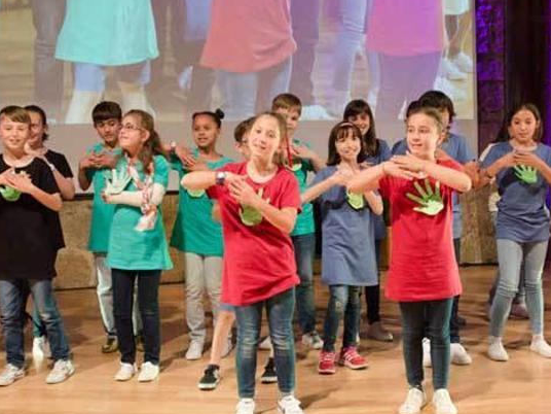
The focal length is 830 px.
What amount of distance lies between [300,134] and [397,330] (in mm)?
2105

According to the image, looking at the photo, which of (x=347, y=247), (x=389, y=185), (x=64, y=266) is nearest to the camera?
(x=389, y=185)

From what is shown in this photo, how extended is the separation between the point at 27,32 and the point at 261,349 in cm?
304

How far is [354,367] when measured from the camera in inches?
148

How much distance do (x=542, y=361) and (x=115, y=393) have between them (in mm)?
1908

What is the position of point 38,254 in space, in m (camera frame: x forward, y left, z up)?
(3.66, 1.02, -0.21)

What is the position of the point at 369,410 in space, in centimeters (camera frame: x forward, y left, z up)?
(319, -36, -78)

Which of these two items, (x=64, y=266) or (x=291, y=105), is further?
(x=64, y=266)

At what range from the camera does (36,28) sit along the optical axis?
587cm

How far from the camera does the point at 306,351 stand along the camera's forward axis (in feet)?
13.4

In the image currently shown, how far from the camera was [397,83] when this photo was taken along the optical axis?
6.42 m

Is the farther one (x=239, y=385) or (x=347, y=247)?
(x=347, y=247)

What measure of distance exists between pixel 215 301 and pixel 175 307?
1.50 m

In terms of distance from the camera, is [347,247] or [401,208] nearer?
[401,208]

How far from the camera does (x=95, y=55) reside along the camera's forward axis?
5.91m

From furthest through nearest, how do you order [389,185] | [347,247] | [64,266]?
[64,266] > [347,247] > [389,185]

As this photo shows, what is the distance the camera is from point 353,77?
635 cm

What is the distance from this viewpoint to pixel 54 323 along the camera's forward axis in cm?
376

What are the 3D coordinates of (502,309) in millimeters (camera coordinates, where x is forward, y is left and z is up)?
(3848, -1056, -477)

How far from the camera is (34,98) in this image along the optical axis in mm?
5858

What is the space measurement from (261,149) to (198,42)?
3240 millimetres

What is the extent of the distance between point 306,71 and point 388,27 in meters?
0.74

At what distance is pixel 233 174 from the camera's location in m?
2.97
